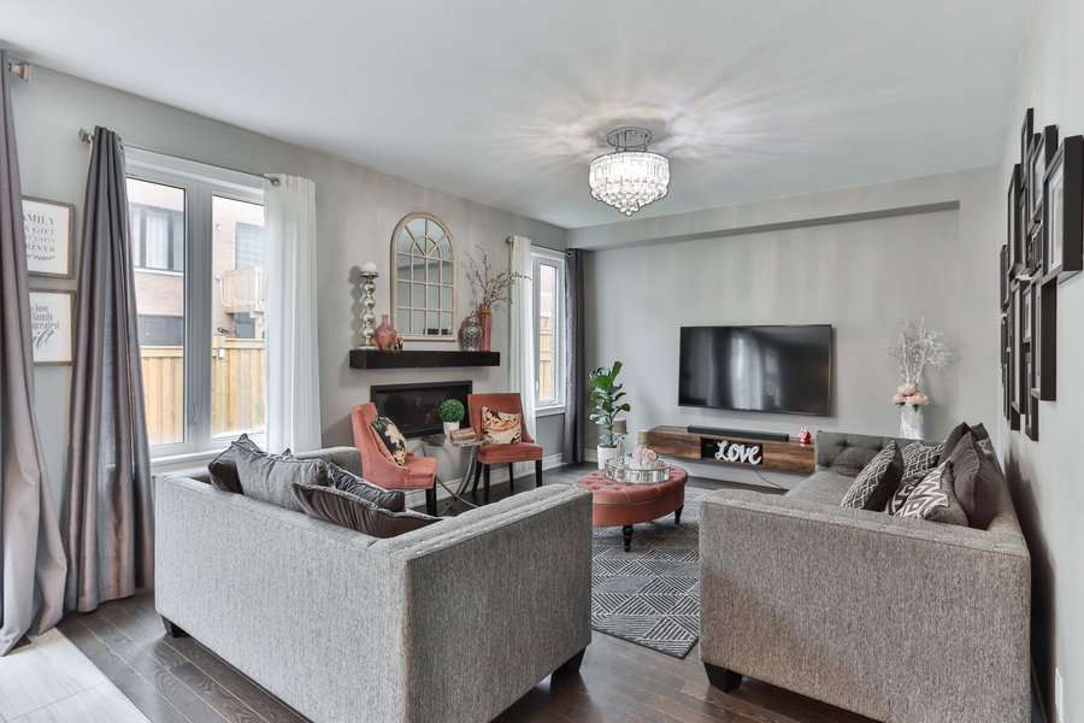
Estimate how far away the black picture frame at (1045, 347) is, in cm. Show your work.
Edges: (1045, 282), (1045, 401)
Physical span ≈ 35.7 cm
Span in pixels = 401 - 282 = 119 px
Focal length ≈ 600 px
Depth = focal length * physical span / span in pixels = 600 * 35.7 / 119 = 180.0 cm
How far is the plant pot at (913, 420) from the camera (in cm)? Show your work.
Edges: (912, 405), (912, 440)
Physical span ≈ 26.8 cm
Span in pixels = 440 - 405 = 35 px
Depth = focal length * physical span / span in pixels = 600 * 26.8 / 35 = 459.4 cm
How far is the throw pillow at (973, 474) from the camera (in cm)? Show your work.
Edges: (962, 436), (993, 521)
Physical span ≈ 30.0 cm
Span in pixels = sqrt((993 - 962)^2 + (521 - 436)^2) = 90 px
Depth = focal length * physical span / span in pixels = 600 * 30.0 / 90 = 200.0 cm
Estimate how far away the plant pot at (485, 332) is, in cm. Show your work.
Edges: (485, 308), (485, 351)
Physical span ≈ 39.4 cm
Span in pixels = 351 - 308 = 43 px
Depth = focal length * physical span / span in pixels = 600 * 39.4 / 43 = 549.8 cm
